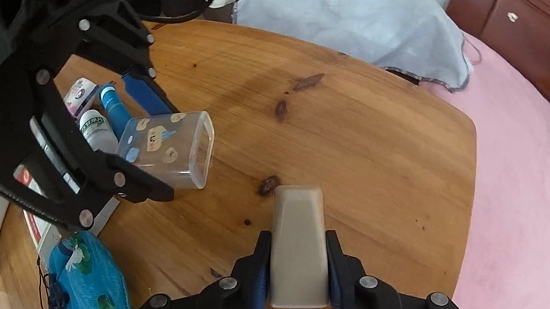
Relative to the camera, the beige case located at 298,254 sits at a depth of 9 centimeters.
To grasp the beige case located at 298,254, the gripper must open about 2 centimeters.
